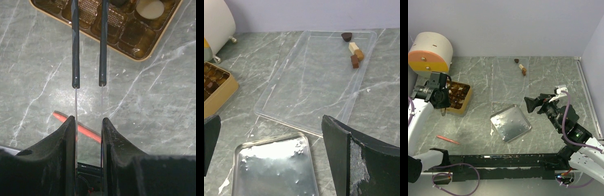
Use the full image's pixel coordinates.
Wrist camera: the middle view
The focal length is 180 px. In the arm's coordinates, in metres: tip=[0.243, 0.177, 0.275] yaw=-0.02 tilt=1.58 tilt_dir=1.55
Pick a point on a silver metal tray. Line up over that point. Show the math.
Silver metal tray: at (276, 167)
Spot straight below the gripper: (319, 191)
Gap right in the picture ≈ -0.086 m
Gap up in the picture ≈ 0.054 m
Picture right, in the arm's axes = (cos(yaw), sin(yaw)) = (cos(-0.02), sin(-0.02)) = (1.000, -0.020)
Picture up, in the arm's axes = (-sin(yaw), cos(yaw)) = (0.020, 1.000)
Move = gap right × picture right + gap up × picture up = -0.086 × (1.000, -0.020) + 0.054 × (0.020, 1.000) = (-0.085, 0.056) m
New position = tip + move = (0.243, 0.177) + (-0.085, 0.056) = (0.158, 0.233) m
Distance to move = √((-0.085)² + 0.056²) = 0.102 m
Lined up already (within 0.02 m)? 0.102 ≥ 0.02, so no
